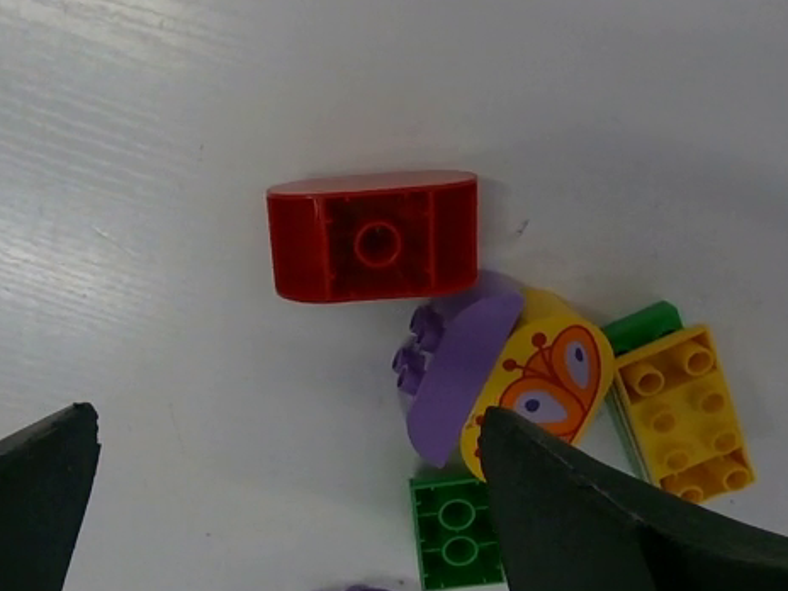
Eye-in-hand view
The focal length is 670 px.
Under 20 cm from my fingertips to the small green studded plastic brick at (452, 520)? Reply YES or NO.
YES
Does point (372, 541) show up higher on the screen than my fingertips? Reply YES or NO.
NO
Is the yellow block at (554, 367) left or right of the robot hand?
right
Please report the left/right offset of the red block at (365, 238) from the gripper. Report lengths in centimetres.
2.1 cm right
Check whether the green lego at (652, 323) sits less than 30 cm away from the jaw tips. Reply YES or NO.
YES
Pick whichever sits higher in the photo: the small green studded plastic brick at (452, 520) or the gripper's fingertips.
the gripper's fingertips
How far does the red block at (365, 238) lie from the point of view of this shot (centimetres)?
19.2 cm
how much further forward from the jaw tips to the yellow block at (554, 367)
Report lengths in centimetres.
4.7 cm
